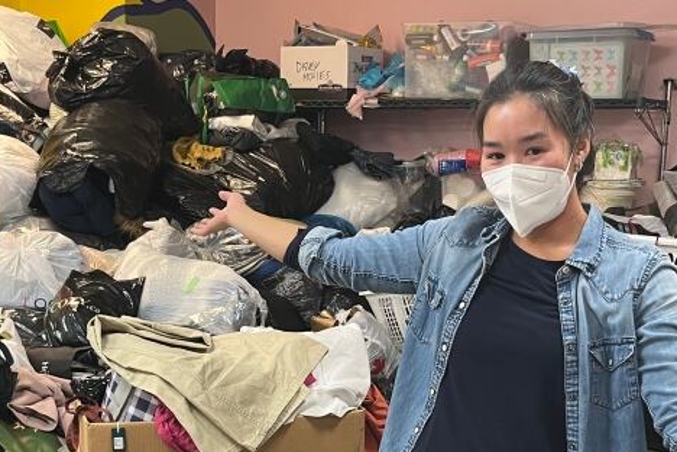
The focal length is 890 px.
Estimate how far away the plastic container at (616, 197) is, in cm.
319.5
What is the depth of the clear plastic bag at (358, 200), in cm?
348.9
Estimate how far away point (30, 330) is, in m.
2.63
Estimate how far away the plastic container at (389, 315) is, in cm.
291.4
